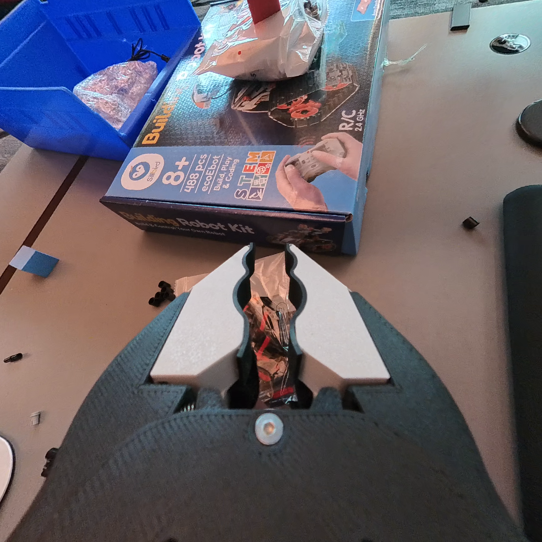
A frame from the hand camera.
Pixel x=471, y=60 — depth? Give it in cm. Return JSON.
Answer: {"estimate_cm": 25.0}
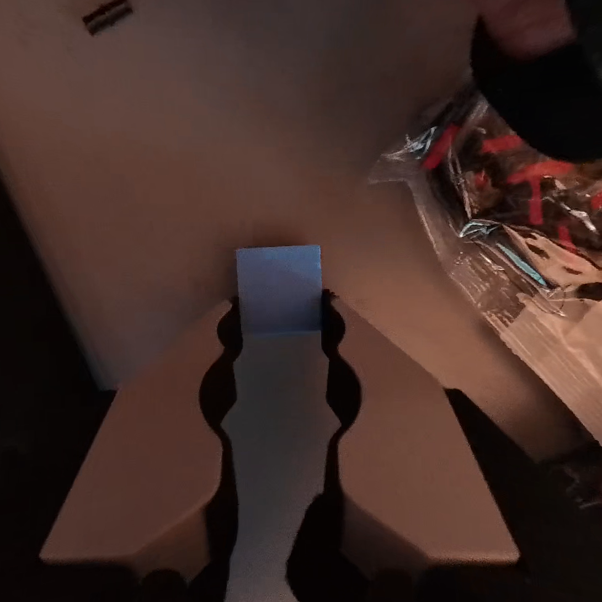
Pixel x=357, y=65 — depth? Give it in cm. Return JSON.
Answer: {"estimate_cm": 15.9}
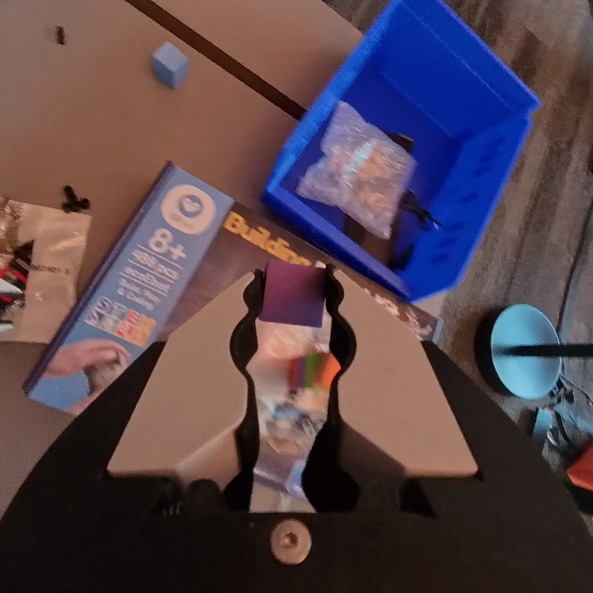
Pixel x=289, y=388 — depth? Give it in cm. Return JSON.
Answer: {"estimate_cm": 27.9}
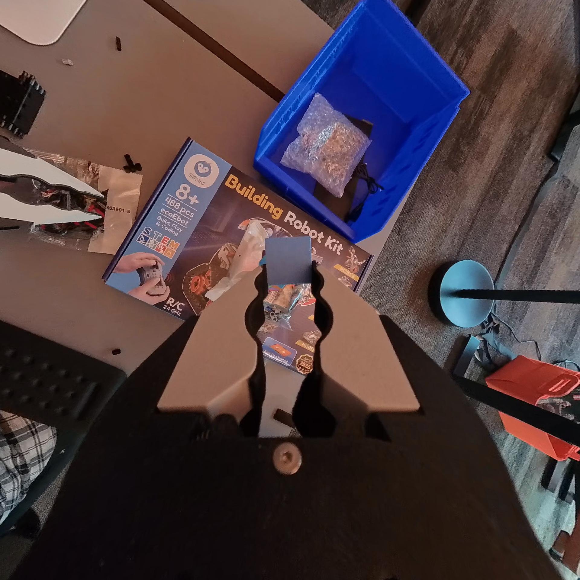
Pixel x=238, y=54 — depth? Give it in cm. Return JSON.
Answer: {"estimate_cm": 39.9}
